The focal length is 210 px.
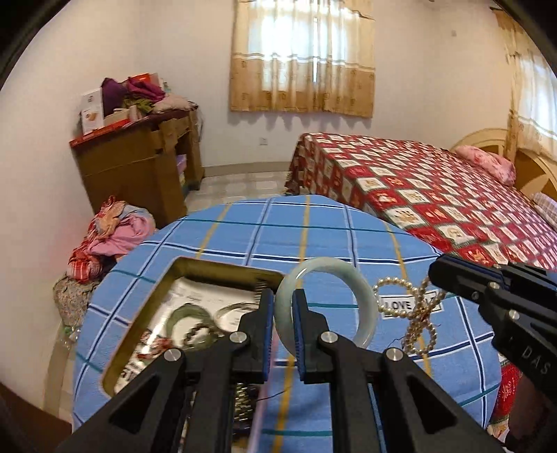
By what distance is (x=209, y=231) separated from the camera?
14.00 inches

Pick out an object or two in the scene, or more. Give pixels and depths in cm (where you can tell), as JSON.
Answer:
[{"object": "wooden desk", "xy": [139, 167], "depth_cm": 91.1}, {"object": "open box", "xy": [181, 264], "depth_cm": 25.7}, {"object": "pale green jade bangle", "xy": [366, 307]}, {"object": "blue checked tablecloth", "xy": [313, 229], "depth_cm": 36.2}, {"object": "red checked cover", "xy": [434, 194], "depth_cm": 53.5}]

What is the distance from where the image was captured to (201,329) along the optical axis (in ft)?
0.701

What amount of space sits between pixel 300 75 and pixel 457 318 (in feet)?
7.156

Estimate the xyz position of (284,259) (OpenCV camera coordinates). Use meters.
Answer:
(0.005, 0.028, 0.312)

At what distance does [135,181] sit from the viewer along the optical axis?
95.2cm

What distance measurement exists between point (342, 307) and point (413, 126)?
2.750 meters

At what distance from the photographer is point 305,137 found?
1.206 meters

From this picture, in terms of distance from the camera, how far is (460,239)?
347 mm

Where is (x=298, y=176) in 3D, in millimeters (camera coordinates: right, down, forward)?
(122, -455, 1473)

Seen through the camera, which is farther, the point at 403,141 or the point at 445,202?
the point at 403,141

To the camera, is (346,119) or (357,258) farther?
(346,119)

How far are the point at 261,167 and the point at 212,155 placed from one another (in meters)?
0.549

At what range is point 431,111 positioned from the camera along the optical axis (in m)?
1.811

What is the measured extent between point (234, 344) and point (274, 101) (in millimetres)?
2134

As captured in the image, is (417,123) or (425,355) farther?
(417,123)

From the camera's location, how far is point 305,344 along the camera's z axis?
0.077 m

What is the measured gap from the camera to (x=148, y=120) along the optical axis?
78.1 cm
